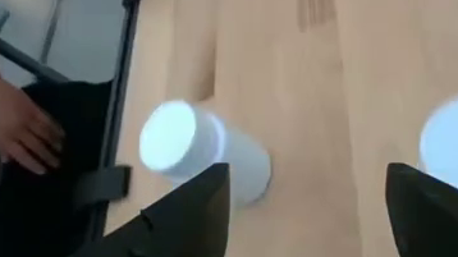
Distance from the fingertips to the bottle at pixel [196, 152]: 10.5 cm.
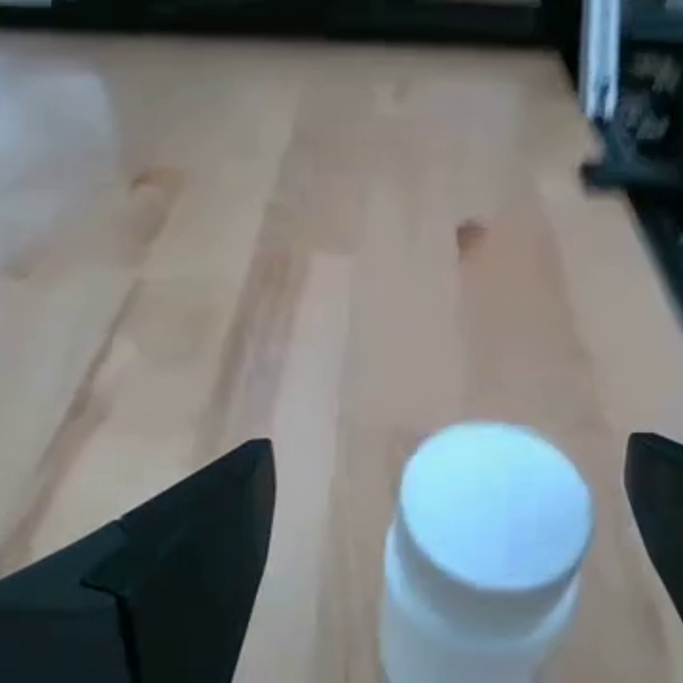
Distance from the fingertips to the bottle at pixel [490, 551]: 1.8 cm.
